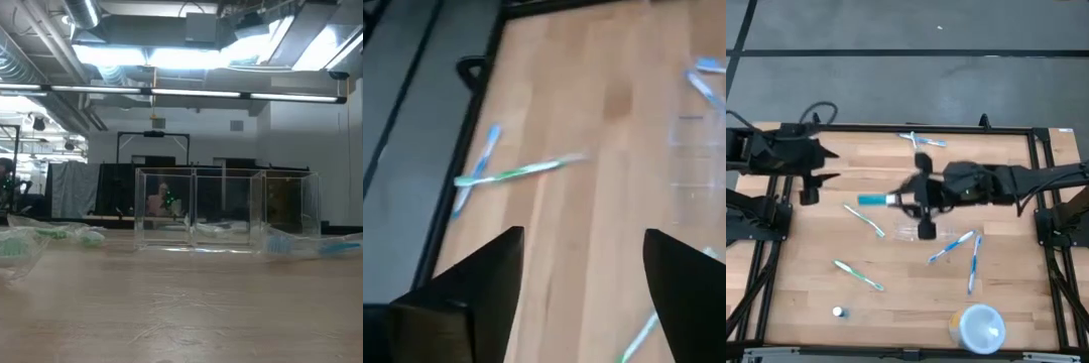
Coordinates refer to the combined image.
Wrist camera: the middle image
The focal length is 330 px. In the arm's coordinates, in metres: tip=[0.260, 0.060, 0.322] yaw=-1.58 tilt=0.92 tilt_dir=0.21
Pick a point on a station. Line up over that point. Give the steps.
Station: at (696, 165)
Spot straight below the gripper: (637, 339)
Gap right in the image ≈ 0.110 m
Gap up in the image ≈ 0.221 m
Image right, in the arm's axes = (cos(yaw), sin(yaw)) = (cos(-1.58), sin(-1.58)) = (-0.009, -1.000)
Image up, in the arm's axes = (-sin(yaw), cos(yaw)) = (1.000, -0.009)
Move = gap right · image right + gap up · image up = 0.110 · (-0.009, -1.000) + 0.221 · (1.000, -0.009) = (0.220, -0.112) m
New position = tip + move = (0.260, 0.060) + (0.220, -0.112) = (0.480, -0.052) m
Distance to move = √(0.220² + (-0.112)²) = 0.247 m
Lined up already (within 0.02 m)? 0.247 ≥ 0.02, so no
